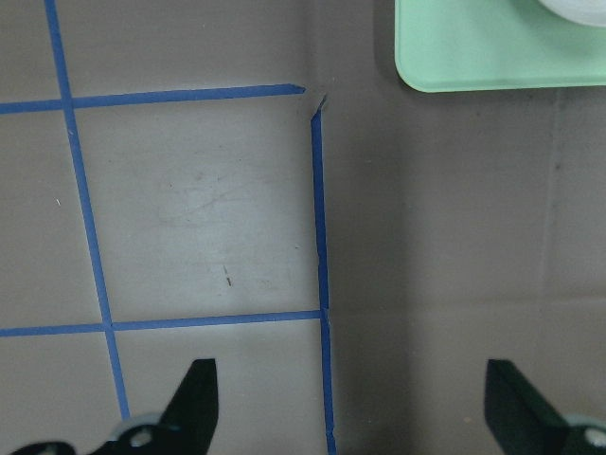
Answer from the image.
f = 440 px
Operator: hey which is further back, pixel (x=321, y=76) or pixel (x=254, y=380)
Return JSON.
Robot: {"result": "pixel (x=254, y=380)"}
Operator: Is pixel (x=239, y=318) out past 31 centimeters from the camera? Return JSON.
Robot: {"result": true}
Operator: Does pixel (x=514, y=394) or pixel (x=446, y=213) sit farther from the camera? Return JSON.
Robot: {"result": "pixel (x=446, y=213)"}
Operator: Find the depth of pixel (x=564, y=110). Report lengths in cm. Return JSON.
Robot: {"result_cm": 44}
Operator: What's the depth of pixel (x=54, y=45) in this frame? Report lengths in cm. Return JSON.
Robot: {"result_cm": 42}
